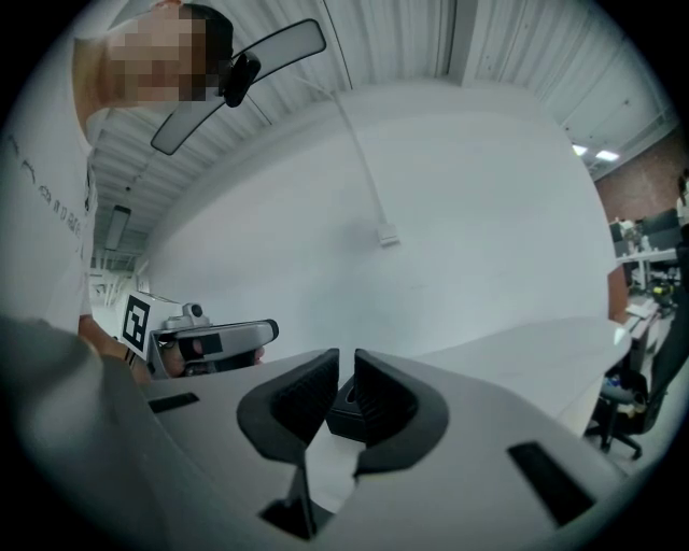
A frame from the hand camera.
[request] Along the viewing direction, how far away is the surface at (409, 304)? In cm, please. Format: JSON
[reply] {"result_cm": 69.5}
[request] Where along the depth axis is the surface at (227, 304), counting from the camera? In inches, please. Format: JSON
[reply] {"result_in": 37.9}
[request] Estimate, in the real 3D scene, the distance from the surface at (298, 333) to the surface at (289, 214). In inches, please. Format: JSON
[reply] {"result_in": 26.0}
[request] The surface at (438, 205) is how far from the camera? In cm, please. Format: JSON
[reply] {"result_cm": 68.8}
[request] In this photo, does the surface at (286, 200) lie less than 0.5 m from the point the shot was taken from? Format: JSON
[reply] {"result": false}
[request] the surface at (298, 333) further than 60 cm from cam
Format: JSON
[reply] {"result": true}
